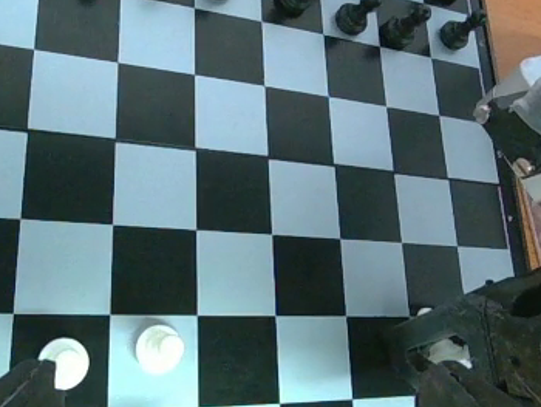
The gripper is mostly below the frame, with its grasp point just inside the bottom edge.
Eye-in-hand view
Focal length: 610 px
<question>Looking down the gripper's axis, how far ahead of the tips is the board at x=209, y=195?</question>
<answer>5.5 in ahead.</answer>
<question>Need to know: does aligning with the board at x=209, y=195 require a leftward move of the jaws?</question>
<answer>Yes.</answer>
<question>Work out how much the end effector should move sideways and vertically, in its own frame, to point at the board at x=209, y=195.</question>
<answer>Go 0.5 in left and 1.3 in down.</answer>
